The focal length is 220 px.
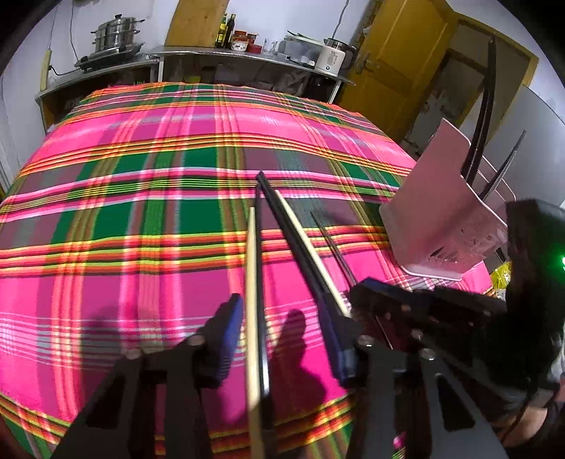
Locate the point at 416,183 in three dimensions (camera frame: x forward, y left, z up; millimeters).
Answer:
(188, -142, 62)

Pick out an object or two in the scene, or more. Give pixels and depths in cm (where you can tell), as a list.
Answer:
- steel pot (117, 35)
- plaid tablecloth (141, 247): 13.3 cm
- black chopstick (260, 268): 15.2 cm
- counter (226, 52)
- yellow door (396, 53)

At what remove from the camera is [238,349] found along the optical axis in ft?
0.384

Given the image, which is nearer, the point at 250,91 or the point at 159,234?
the point at 159,234

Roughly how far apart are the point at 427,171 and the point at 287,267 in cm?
16.6

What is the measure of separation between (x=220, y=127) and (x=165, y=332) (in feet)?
0.788

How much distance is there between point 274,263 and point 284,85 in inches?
59.79

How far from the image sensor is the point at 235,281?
0.143 m

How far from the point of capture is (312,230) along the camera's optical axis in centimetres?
18.8

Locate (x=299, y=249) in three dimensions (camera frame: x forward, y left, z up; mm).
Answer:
(170, -16, -5)

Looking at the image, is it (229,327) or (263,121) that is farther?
(263,121)

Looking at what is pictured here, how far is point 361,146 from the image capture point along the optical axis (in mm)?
350

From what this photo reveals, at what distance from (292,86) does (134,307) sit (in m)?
1.608

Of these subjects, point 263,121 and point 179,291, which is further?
point 263,121

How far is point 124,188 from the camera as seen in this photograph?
0.157 metres

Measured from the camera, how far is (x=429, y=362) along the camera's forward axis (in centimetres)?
5.6

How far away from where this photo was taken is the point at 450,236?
0.154 meters

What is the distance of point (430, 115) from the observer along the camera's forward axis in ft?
8.097
